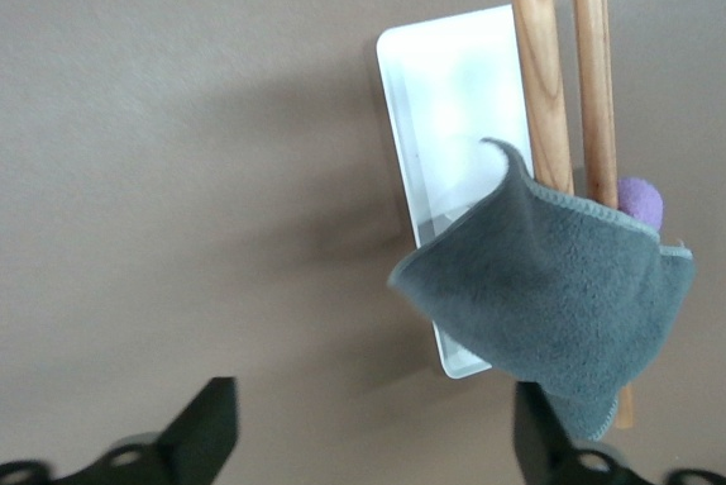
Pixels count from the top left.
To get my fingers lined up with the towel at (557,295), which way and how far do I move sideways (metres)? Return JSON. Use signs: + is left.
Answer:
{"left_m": -0.074}
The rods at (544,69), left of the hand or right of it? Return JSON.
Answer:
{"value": "right"}
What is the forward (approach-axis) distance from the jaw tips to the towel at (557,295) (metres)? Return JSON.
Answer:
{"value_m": 0.048}
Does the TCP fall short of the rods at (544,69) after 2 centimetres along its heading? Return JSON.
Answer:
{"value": true}
